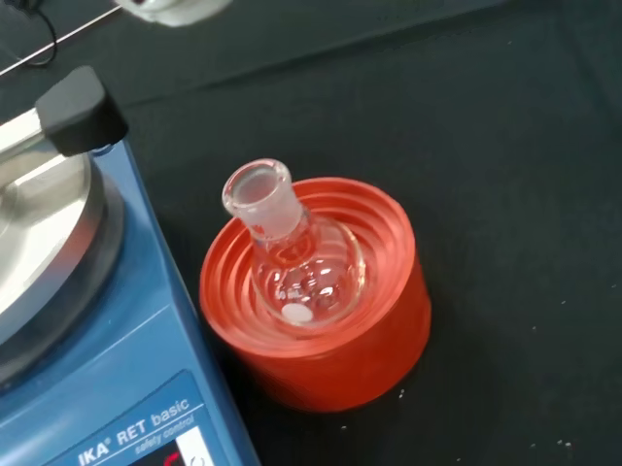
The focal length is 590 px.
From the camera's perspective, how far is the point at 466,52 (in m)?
0.38

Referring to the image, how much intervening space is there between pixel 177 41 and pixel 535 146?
0.32 meters

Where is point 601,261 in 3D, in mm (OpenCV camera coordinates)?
(127, 12, 264)

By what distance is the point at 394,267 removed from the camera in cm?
24.0

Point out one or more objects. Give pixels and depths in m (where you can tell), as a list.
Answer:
- red ribbed ring stand (326, 340)
- blue hotplate (87, 379): 0.219 m
- small clear round-bottom flask (292, 257)

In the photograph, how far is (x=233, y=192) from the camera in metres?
0.22

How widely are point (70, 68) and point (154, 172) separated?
0.645ft

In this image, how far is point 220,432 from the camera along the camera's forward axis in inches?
8.02

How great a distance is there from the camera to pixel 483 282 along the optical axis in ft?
0.90

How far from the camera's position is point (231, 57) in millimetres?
461

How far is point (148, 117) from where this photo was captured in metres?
0.44

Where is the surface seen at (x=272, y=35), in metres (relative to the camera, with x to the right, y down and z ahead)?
(-0.032, -0.155, 0.466)

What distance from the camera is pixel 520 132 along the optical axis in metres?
0.33

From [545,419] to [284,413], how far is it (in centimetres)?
10.6

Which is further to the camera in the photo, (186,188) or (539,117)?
(186,188)

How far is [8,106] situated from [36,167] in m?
0.31

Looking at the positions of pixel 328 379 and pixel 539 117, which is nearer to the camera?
pixel 328 379

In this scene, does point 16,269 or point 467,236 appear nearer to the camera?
point 16,269
